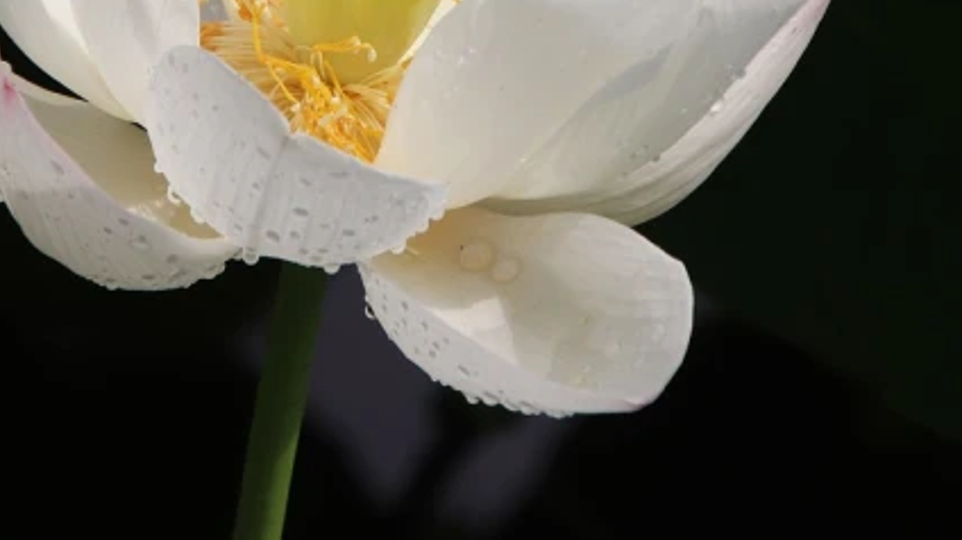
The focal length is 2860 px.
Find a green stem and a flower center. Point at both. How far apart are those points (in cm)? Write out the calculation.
Green stem: pixel (280, 402), depth: about 51.4 cm
Flower center: pixel (334, 10), depth: about 52.0 cm
Gap in the image plane: about 7.1 cm
Depth gap = 52.0 - 51.4 = 0.6 cm
Total distance = sqrt(gap in the image plane^2 + depth gap^2) = sqrt(7.1^2 + 0.6^2) = 7.1 cm
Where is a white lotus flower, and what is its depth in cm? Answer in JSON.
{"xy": [341, 1], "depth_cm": 51.7}
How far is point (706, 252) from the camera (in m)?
0.659
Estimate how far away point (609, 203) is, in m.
0.501
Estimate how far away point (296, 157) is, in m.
0.455
